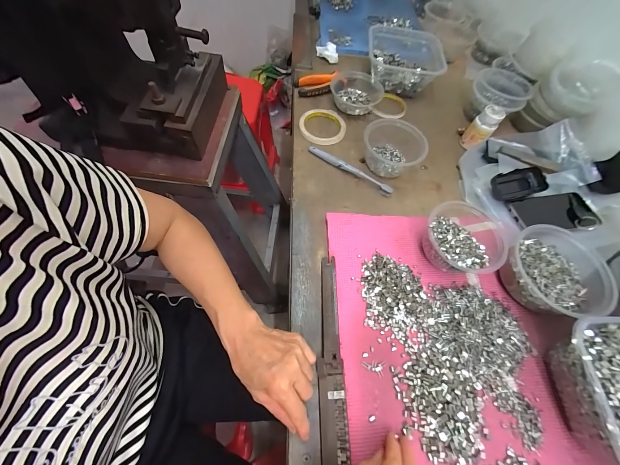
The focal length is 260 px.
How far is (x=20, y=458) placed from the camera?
0.195m

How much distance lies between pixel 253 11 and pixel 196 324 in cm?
89.6

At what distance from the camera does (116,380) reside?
0.833 feet

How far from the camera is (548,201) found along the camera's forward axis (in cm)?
49.3

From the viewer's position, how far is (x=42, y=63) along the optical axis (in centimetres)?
42.3

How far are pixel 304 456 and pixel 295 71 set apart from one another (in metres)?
0.719

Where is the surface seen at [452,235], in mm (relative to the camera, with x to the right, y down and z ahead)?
(214, 5, 393)

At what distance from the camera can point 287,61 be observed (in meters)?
1.459

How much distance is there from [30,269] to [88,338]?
0.072m

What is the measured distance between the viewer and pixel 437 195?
1.664 ft

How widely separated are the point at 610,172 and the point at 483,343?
1.503ft

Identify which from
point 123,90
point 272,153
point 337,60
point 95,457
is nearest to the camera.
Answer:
point 95,457

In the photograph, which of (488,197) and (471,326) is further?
(488,197)

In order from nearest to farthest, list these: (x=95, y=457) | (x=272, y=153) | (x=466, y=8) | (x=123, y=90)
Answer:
(x=95, y=457) < (x=123, y=90) < (x=466, y=8) < (x=272, y=153)

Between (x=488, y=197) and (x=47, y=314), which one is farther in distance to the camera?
(x=488, y=197)

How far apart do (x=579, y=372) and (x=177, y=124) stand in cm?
68.2

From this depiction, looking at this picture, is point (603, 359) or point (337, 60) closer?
point (603, 359)

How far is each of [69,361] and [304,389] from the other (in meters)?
0.223

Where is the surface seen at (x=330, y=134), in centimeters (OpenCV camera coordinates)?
(4.3, -20.1, 53.7)

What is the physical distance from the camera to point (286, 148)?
147.2cm

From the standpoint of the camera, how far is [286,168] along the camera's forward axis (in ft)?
4.535

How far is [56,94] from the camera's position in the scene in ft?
1.532

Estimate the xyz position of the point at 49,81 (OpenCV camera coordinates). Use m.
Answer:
(-0.448, -0.259, 0.448)
